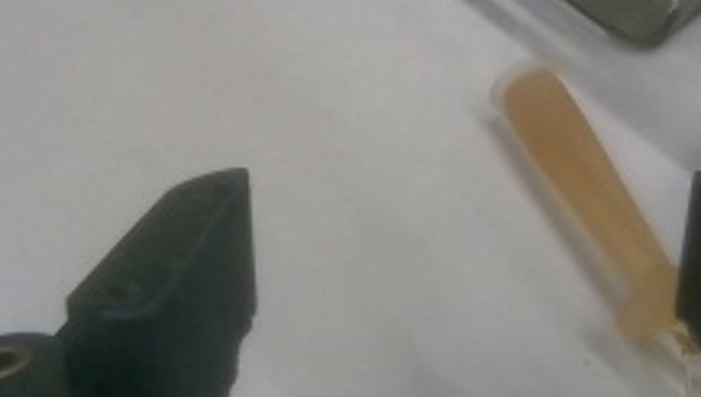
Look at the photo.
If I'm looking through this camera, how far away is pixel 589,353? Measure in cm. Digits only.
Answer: 16.2
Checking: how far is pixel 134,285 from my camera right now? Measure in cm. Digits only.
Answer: 7.1
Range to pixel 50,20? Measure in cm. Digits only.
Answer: 23.1
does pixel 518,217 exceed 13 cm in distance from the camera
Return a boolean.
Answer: True
